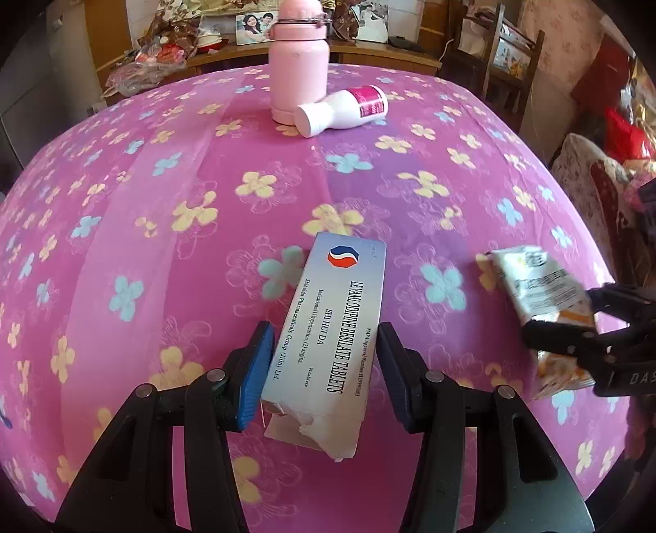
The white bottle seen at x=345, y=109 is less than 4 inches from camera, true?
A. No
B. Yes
A. No
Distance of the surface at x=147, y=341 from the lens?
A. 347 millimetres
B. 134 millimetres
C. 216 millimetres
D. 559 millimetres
B. 134 millimetres
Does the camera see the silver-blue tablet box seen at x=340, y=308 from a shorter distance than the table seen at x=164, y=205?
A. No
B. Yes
B. Yes
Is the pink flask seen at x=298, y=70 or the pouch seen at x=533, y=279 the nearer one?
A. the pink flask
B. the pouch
B. the pouch
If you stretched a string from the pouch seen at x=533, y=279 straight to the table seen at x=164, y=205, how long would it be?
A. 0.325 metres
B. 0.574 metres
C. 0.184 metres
A. 0.325 metres
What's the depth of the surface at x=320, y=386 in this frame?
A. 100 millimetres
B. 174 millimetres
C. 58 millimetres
A. 100 millimetres
